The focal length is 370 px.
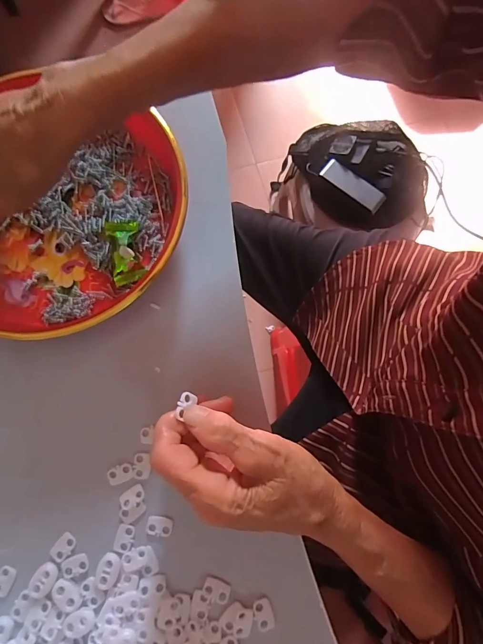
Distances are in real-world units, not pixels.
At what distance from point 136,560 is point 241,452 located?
0.404 ft

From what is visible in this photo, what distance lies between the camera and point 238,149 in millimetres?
1101

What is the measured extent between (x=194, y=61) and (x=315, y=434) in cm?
38.9

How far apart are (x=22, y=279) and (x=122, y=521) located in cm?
20.1

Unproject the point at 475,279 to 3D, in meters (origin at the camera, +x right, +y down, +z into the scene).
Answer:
(0.159, -0.029, 0.250)

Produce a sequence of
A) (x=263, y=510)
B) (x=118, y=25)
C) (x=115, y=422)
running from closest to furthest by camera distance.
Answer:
(x=263, y=510), (x=115, y=422), (x=118, y=25)

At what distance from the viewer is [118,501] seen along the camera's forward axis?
265 mm

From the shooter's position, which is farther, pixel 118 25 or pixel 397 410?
pixel 118 25

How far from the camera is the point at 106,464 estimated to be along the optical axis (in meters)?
0.27

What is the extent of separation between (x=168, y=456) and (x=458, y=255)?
436mm

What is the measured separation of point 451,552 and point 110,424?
0.885 feet

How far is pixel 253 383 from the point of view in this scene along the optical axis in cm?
28.4

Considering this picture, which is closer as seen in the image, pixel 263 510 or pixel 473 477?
pixel 263 510

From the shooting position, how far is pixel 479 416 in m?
0.23

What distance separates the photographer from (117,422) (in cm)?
28.0

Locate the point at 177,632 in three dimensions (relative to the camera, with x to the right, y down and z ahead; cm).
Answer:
(-4.2, 20.5, 24.3)

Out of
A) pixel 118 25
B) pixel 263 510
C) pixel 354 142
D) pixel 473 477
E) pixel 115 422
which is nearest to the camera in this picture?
pixel 263 510

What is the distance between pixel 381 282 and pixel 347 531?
0.997ft

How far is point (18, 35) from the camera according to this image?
4.116ft

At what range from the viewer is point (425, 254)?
47.5 centimetres

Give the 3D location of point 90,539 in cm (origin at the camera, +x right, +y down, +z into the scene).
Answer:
(-10.6, 15.4, 26.0)

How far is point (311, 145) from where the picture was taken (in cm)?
74.0
